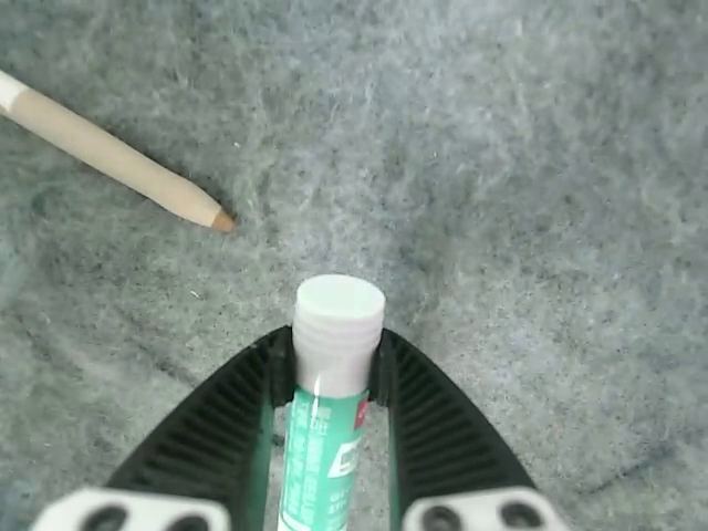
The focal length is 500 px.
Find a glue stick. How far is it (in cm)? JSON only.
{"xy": [337, 320], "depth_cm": 11.8}
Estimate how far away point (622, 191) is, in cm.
16.4
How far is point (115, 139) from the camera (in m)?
0.15
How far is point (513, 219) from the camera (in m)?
0.17
